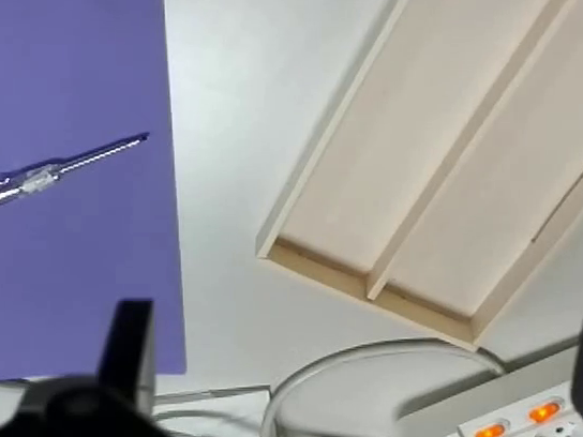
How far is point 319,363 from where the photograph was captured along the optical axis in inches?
24.51

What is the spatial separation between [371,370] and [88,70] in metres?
0.317

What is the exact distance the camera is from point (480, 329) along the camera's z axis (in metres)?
0.588

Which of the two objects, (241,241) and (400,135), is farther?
(241,241)

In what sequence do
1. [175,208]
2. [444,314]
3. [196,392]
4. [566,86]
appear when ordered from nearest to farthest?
[566,86]
[175,208]
[444,314]
[196,392]

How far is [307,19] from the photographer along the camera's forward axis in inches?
19.50

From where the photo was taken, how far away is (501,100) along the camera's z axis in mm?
513

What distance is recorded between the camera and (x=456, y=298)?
59.2cm

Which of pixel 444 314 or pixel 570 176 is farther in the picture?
pixel 444 314

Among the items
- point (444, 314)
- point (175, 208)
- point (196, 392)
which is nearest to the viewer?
point (175, 208)

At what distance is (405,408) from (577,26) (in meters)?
0.321

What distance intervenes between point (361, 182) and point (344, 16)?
114 mm

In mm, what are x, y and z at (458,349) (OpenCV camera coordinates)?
(127, 101, 614)

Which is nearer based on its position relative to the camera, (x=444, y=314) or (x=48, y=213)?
(x=48, y=213)

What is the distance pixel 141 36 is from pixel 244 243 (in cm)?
16.5

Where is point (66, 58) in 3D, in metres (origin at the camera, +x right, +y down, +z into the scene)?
(-0.145, -0.103, 0.499)

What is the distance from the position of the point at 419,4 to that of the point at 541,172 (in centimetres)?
14.5

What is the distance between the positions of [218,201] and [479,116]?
18.3cm

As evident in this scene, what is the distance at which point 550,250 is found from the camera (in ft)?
1.811

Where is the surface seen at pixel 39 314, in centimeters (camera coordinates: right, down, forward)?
(-19.5, 7.4, 59.0)

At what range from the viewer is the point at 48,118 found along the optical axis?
517mm

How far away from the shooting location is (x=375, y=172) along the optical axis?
543mm

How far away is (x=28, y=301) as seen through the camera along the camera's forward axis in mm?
584
